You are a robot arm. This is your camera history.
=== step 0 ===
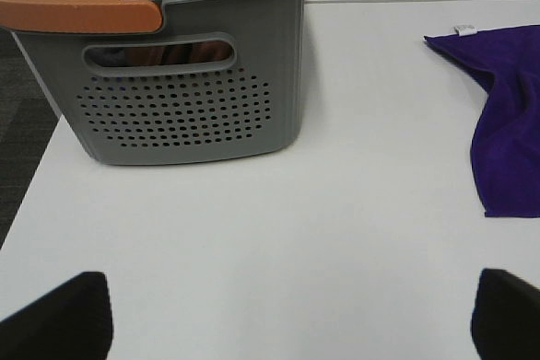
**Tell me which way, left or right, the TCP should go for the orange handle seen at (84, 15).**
Left

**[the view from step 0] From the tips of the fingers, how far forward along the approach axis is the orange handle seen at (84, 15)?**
25.4 centimetres

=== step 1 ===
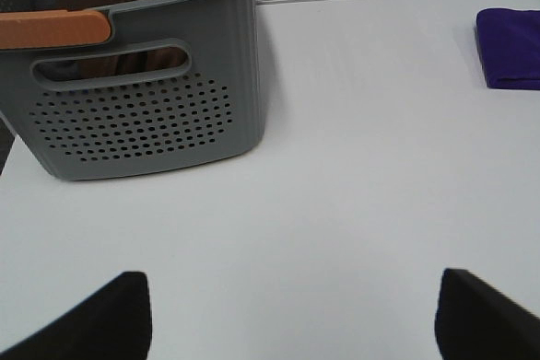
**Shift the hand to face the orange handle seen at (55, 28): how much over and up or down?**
Left: 16.4 centimetres, up: 5.9 centimetres

